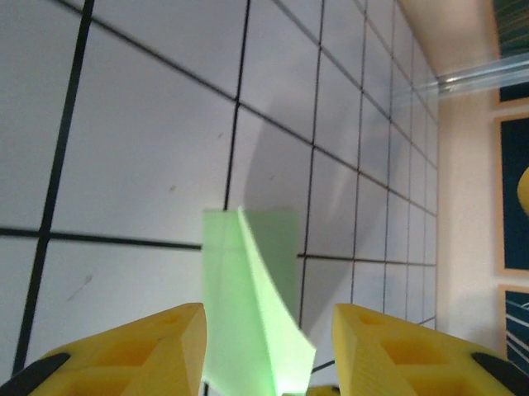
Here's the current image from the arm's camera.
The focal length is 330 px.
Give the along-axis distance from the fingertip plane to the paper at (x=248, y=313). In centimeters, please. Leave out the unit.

9.9

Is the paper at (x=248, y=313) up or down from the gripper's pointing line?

down

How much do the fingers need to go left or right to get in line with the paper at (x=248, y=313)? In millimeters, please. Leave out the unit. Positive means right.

-12

